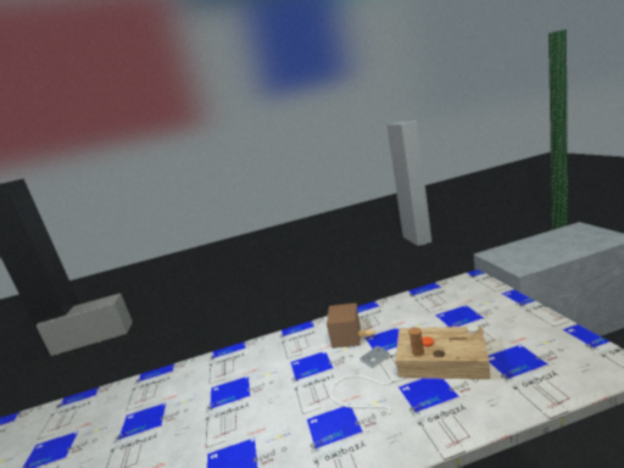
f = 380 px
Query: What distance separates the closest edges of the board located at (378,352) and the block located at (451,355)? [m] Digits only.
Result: 0.027
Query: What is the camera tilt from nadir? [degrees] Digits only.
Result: 72
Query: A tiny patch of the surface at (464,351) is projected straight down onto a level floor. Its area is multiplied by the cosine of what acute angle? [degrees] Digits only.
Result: 0
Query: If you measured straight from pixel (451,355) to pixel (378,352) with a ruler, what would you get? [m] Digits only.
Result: 0.188
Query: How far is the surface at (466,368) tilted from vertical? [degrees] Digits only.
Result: 0
